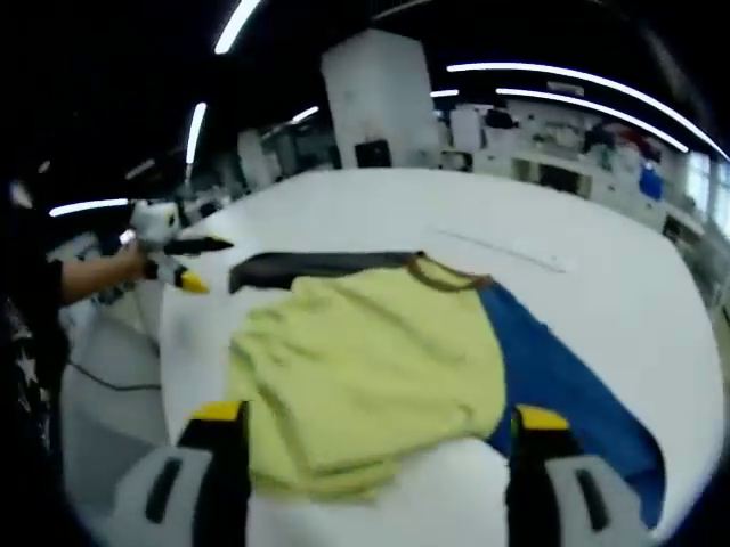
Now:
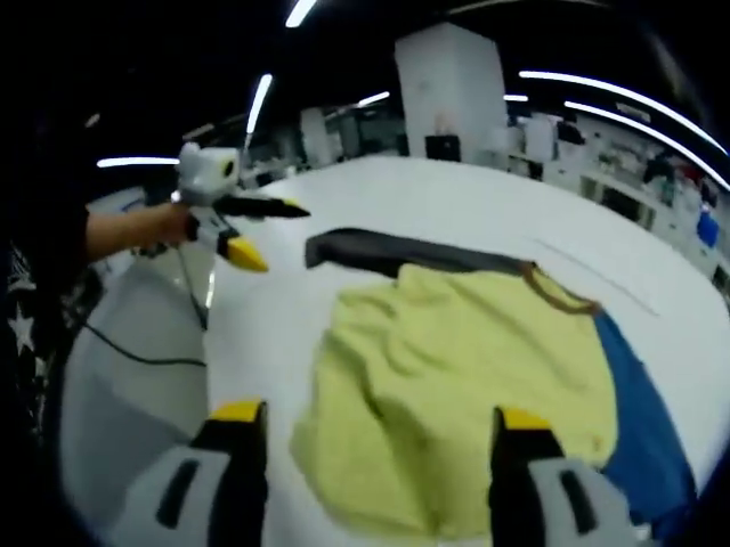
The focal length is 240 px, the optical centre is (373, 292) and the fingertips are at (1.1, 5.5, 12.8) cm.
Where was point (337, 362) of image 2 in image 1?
[248, 373]
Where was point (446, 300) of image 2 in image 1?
[328, 302]
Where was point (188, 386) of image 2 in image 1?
[149, 407]
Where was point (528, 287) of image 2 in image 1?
[410, 276]
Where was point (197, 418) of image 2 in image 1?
[159, 429]
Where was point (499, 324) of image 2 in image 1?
[375, 315]
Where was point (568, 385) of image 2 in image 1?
[441, 360]
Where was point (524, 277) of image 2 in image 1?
[407, 267]
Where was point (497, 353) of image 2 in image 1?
[373, 342]
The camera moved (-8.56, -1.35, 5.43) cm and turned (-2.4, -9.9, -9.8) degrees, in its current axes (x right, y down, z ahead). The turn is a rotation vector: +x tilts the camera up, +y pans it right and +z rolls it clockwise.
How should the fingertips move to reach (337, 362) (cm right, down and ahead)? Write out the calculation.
In image 1: (248, 373)
Lens distortion: too large to triangulate
Estimated depth ≈ 22.5 cm
Right of the camera ≈ -3.6 cm
Down from the camera ≈ 6.9 cm
Offset = (right, down, depth) − fingertips = (-3.6, 6.9, 22.5) − (1.1, 5.5, 12.8) = (-4.7, 1.4, 9.7) cm
Between the fingers? no
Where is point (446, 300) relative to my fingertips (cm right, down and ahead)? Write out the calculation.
In image 1: (328, 302)
Lens distortion: small
Corrected for the turn = (328, 302) rotated by (2.4, 9.9, 9.8) degrees = (370, 288)
Shift in x = 370 − 446 = -76 px
Pixels from centre = 370 − 373 = -3 px
Depth = (focal length × move right − pixels from centre × move ahead) ÷ shift = (240 × (-8.56) − (-3) × 5.43) ÷ (-76) = (-2054.4 − (-16.29)) ÷ (-76) = -2038.11 ÷ (-76) = 26.8 cm
Right of the camera ≈ 8.4 cm
Down from the camera ≈ 0.9 cm
Offset = (right, down, depth) − fingertips = (8.4, 0.9, 26.8) − (1.1, 5.5, 12.8) = (7.3, -4.6, 14.0) cm
Between the fingers? no
